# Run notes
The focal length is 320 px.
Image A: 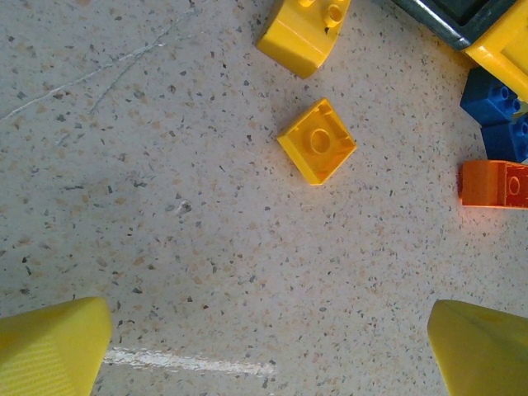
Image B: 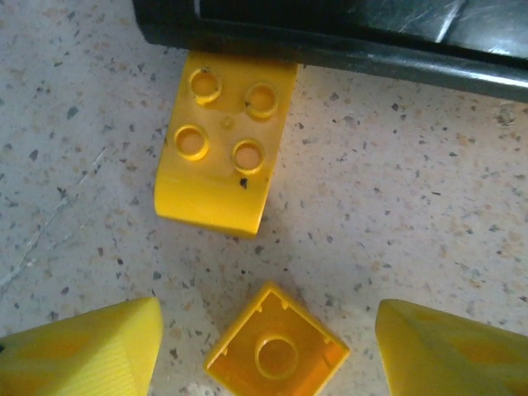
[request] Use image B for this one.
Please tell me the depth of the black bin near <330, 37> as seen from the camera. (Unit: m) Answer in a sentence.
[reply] That's 0.078 metres.
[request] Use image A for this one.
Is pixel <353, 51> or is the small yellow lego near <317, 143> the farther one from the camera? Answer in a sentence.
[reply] Pixel <353, 51> lies farther out.
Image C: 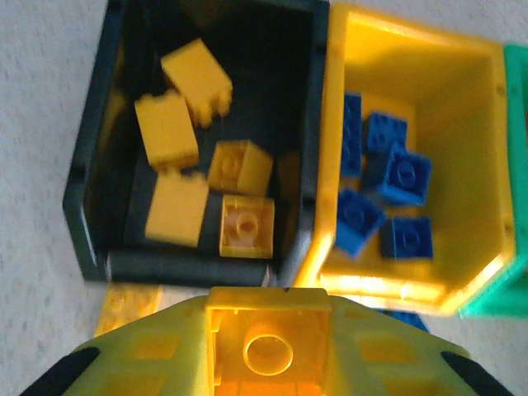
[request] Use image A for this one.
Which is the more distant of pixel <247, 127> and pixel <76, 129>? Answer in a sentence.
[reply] That's pixel <247, 127>.
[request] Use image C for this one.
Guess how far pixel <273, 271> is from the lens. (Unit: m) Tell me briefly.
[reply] Close to 0.191 metres.
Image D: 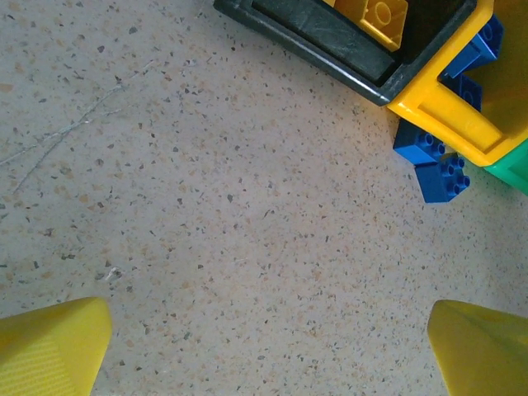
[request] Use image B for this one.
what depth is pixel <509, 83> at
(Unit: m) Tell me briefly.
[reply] 0.081 metres from the camera.
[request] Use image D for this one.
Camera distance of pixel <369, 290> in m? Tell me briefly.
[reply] Around 0.227 metres.
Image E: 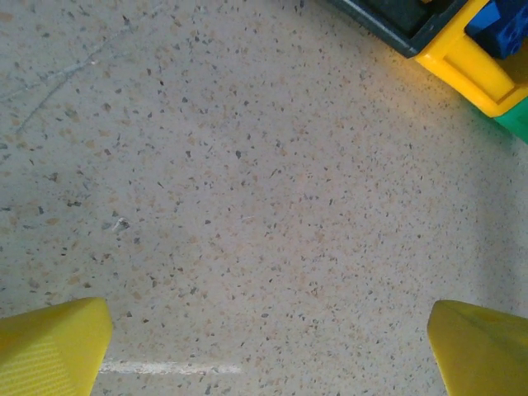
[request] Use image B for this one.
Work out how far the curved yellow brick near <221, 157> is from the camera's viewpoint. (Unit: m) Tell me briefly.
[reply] 0.089 metres, roughly.
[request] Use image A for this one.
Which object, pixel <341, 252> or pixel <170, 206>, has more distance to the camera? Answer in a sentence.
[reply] I'd go with pixel <341, 252>.
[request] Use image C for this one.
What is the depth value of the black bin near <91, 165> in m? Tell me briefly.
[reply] Roughly 0.151 metres from the viewpoint.
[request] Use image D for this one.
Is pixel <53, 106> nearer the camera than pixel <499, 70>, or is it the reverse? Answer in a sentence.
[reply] The nearer one is pixel <53, 106>.
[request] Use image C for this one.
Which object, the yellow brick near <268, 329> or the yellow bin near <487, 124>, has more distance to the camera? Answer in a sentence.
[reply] The yellow bin, it's more distant.
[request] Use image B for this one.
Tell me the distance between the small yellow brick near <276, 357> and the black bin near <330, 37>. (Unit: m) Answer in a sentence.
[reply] I get 0.089 metres.
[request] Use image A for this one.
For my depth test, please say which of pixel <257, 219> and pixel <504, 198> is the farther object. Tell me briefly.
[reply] Probably pixel <504, 198>.
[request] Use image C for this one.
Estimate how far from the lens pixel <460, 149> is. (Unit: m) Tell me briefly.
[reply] Roughly 0.222 metres from the viewpoint.
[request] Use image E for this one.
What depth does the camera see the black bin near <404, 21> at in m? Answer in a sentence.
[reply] I'd say 0.182 metres.
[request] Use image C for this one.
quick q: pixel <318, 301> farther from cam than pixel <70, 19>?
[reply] No
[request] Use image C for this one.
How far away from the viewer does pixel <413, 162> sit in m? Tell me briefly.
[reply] Close to 0.220 metres.
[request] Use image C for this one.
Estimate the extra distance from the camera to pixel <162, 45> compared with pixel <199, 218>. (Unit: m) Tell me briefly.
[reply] Something like 0.032 metres.
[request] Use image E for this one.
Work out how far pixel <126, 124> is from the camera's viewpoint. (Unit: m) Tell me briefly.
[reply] Depth: 0.144 metres.
